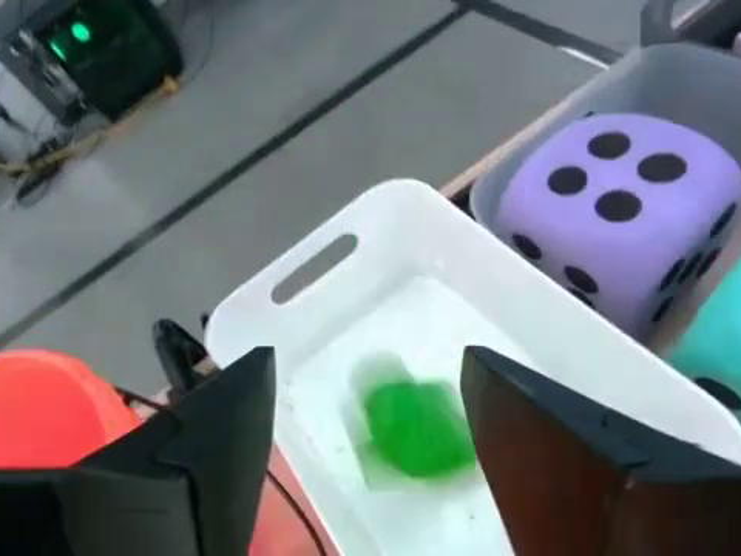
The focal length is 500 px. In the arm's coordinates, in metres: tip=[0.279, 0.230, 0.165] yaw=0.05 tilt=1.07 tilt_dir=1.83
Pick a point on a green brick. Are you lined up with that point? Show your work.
Green brick: at (417, 430)
Spot straight below the gripper: (479, 535)
Error right in the image ≈ -0.018 m
Error up in the image ≈ 0.044 m
Image right, in the arm's axes = (cos(yaw), sin(yaw)) = (cos(0.05), sin(0.05)) = (0.999, 0.050)
Image up, in the arm's axes = (-sin(yaw), cos(yaw)) = (-0.050, 0.999)
Move = error right × image right + error up × image up = -0.018 × (0.999, 0.050) + 0.044 × (-0.050, 0.999) = (-0.020, 0.043) m
Target = tip + move = (0.279, 0.230) + (-0.020, 0.043) = (0.259, 0.273) m
Length of the move = √((-0.020)² + 0.043²) = 0.047 m
Lined up (within 0.02 m)? 0.047 ≥ 0.02, so no
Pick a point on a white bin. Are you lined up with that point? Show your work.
White bin: at (497, 323)
Spot straight below the gripper: (479, 535)
Error right in the image ≈ 0.031 m
Error up in the image ≈ 0.104 m
Image right, in the arm's axes = (cos(yaw), sin(yaw)) = (cos(0.05), sin(0.05)) = (0.999, 0.050)
Image up, in the arm's axes = (-sin(yaw), cos(yaw)) = (-0.050, 0.999)
Move = error right × image right + error up × image up = 0.031 × (0.999, 0.050) + 0.104 × (-0.050, 0.999) = (0.026, 0.105) m
Target = tip + move = (0.279, 0.230) + (0.026, 0.105) = (0.305, 0.335) m
Length of the move = √(0.026² + 0.105²) = 0.108 m
Lined up (within 0.02 m)? 0.108 ≥ 0.02, so no
